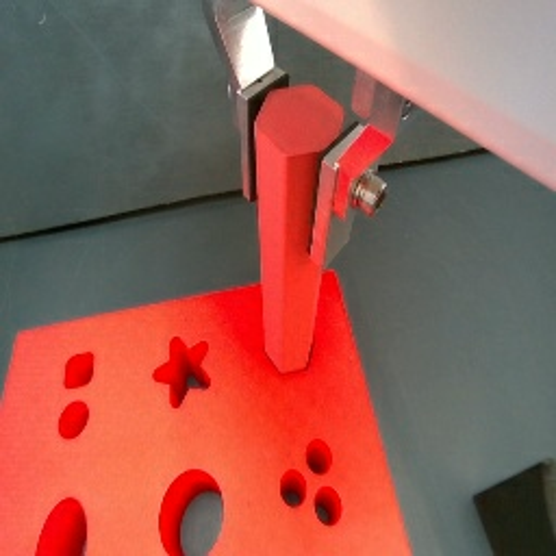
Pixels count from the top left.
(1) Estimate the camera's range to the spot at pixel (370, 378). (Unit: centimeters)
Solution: It's 27.2 centimeters away.
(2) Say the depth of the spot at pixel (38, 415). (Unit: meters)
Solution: It's about 0.210 meters away.
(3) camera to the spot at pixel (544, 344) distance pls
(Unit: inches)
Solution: The spot at pixel (544, 344) sits about 11.1 inches away.
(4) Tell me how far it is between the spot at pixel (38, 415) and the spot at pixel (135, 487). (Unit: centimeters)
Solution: Around 7.5 centimeters.
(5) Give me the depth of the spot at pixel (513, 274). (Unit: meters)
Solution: The camera is 0.314 meters from the spot at pixel (513, 274).
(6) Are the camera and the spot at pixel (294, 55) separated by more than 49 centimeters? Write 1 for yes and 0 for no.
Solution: 0
